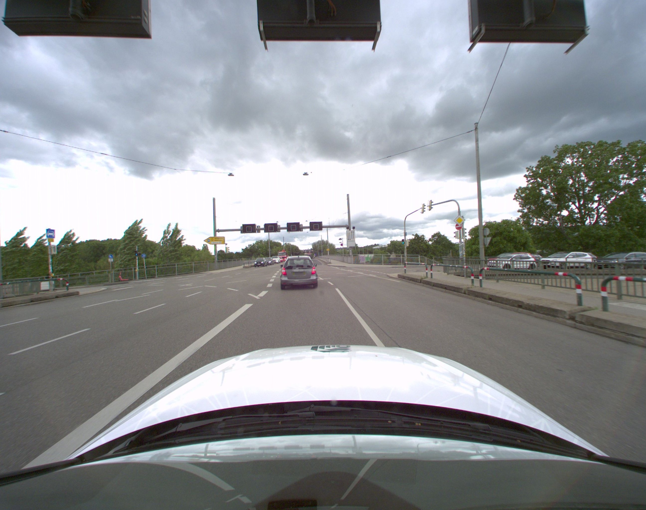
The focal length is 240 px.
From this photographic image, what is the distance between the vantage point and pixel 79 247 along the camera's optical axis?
28.6m

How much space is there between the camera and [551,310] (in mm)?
5386

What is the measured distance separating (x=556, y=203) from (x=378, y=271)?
37.1m

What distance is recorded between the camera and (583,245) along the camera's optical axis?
123ft

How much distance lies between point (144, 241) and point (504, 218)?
172 ft

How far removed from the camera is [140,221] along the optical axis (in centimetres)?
3474

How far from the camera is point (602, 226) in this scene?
126ft

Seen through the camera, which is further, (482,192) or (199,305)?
(482,192)

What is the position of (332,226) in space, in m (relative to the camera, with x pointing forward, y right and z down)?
(35.57, 0.75, -3.85)

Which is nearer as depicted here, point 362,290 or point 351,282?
point 362,290

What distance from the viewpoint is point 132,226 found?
28.5 m

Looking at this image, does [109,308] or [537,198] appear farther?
[537,198]

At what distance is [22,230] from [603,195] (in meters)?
74.0

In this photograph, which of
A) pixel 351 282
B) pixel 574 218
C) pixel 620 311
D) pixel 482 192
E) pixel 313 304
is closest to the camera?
pixel 620 311

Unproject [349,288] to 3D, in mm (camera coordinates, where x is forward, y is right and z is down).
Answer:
(11000, 1017, 1556)

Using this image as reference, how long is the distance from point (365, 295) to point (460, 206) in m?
14.7

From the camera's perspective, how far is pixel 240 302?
830cm

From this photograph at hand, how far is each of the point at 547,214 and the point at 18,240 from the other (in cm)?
7711

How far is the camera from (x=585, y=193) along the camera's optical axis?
127 ft

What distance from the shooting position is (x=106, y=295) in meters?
12.4

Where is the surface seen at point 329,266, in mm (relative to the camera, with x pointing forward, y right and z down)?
(31948, 211, 1690)

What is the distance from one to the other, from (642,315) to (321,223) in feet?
103

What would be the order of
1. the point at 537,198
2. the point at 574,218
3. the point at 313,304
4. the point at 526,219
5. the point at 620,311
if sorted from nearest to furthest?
the point at 620,311 → the point at 313,304 → the point at 574,218 → the point at 537,198 → the point at 526,219
